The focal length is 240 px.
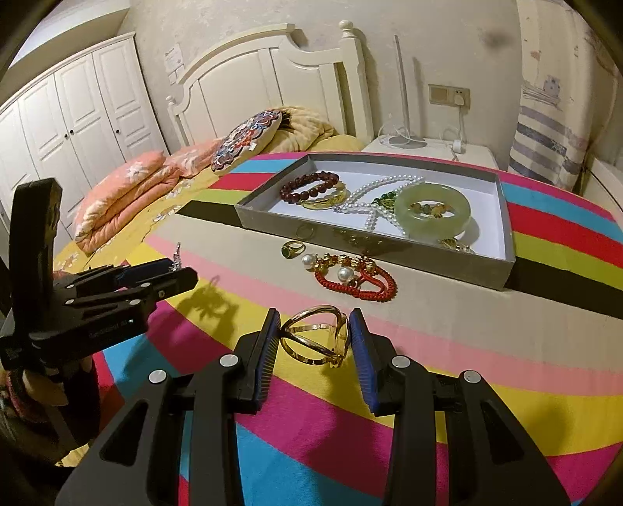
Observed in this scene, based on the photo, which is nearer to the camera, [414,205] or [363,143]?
[414,205]

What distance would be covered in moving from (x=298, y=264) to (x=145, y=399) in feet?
0.59

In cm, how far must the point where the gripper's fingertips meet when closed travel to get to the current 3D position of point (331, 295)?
6.2

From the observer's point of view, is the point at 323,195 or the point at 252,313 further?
the point at 323,195

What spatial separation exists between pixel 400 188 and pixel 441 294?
0.14 metres

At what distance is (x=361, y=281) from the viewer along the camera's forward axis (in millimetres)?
192

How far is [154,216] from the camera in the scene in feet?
2.82

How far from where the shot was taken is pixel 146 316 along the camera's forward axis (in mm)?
117

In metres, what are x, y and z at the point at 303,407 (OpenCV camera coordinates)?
(-0.006, 0.093, 0.128)

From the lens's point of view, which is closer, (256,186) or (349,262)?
(349,262)

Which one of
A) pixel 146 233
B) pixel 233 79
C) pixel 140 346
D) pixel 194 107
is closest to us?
pixel 140 346

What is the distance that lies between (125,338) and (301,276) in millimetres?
151

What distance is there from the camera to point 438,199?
22.6 centimetres

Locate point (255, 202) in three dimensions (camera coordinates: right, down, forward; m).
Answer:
(-0.075, -0.070, 0.297)

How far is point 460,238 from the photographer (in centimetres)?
20.0

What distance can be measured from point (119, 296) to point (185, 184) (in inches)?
46.03

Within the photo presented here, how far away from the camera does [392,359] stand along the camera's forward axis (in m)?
0.08

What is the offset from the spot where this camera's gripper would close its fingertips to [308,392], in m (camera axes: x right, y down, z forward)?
(-0.004, 0.049, 0.005)

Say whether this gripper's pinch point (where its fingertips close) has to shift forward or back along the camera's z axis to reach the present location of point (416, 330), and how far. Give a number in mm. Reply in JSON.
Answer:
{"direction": "forward", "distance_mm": 21}

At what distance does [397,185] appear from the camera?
0.29 metres

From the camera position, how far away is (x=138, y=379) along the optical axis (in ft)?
0.51

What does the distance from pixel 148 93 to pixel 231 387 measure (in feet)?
8.39

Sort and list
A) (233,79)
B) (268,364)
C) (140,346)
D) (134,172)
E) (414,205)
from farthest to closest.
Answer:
(233,79), (134,172), (414,205), (140,346), (268,364)

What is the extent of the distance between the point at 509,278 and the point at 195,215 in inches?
17.04

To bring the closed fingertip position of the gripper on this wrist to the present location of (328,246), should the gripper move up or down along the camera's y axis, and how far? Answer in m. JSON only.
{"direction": "up", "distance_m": 0.047}

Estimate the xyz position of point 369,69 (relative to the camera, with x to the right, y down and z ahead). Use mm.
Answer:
(238, -798, 768)

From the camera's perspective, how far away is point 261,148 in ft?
2.71
